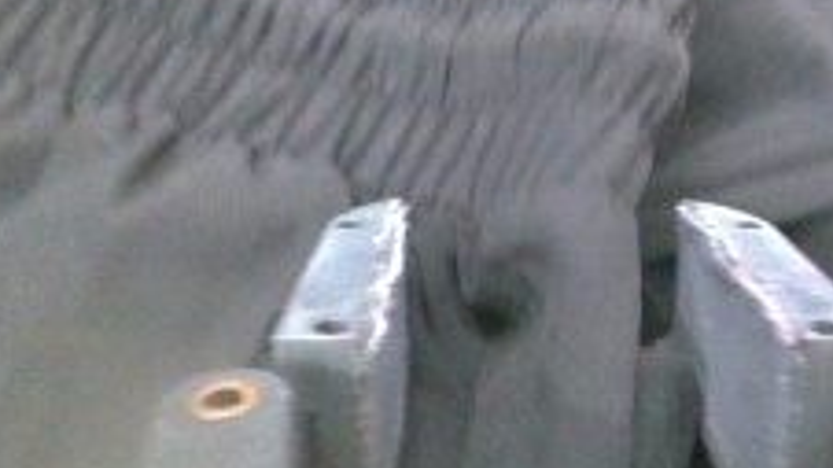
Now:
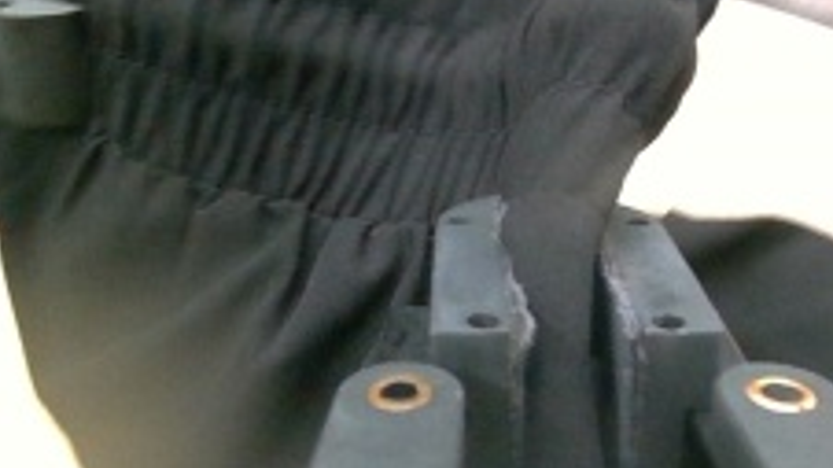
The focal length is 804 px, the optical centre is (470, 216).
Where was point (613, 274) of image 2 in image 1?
on the gripper
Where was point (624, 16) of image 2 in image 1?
moved
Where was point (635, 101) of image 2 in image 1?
moved
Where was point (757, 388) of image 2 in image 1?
on the gripper
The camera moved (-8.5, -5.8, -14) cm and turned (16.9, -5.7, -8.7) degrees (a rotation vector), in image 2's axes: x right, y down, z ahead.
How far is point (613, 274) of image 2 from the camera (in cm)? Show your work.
In image 1: it moves with the camera, so can't triangulate
Depth ≈ 8.9 cm
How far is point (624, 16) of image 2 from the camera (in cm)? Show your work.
In image 1: it moved, so can't triangulate
Depth ≈ 11.7 cm
